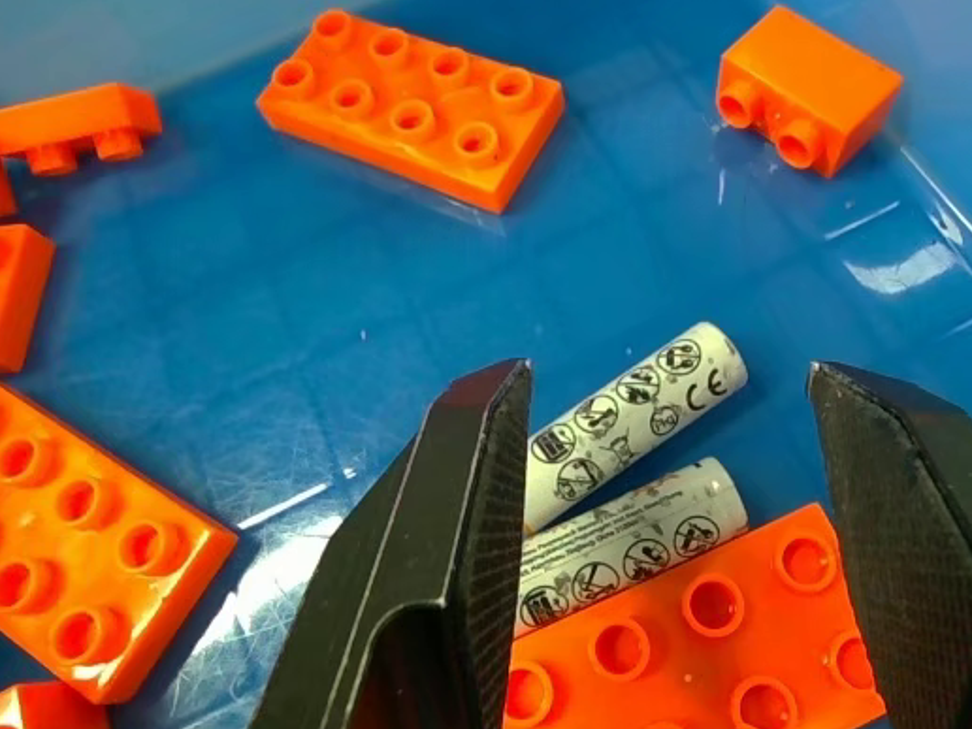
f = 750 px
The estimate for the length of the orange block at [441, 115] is six centimetres.
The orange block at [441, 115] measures three centimetres across.
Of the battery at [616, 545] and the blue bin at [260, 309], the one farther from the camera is the blue bin.
